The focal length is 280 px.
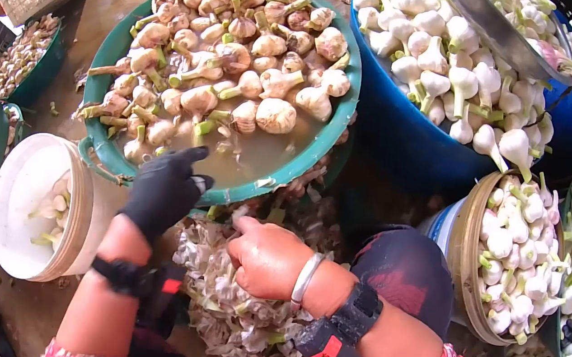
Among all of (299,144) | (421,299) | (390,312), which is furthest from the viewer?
(299,144)

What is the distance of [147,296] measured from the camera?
0.838 ft

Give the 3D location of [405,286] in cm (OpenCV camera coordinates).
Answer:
(13.5, 11.1, 26.4)

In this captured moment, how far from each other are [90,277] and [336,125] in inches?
15.29

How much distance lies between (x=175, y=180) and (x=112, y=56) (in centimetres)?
41.2

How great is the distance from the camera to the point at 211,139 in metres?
0.435

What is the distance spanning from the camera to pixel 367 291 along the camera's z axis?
9.15 inches

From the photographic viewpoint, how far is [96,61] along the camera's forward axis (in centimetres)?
45.5

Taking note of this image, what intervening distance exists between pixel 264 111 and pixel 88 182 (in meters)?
0.342

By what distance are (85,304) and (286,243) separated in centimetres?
21.3

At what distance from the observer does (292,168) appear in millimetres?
403

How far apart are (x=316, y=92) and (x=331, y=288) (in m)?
0.304

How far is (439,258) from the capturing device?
11.39 inches

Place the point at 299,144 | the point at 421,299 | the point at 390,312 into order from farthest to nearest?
the point at 299,144 → the point at 421,299 → the point at 390,312

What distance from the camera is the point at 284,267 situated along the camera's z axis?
0.243 m

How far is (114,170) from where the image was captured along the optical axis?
0.390 metres

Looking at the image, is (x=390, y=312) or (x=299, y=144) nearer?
(x=390, y=312)

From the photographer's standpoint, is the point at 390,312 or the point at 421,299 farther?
the point at 421,299

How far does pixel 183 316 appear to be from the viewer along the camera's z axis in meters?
0.588

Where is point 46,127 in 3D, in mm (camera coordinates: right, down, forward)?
(-990, -253, 839)

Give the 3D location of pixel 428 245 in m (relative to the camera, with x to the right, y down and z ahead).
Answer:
(0.173, 0.074, 0.293)

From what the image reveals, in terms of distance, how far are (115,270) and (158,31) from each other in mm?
468
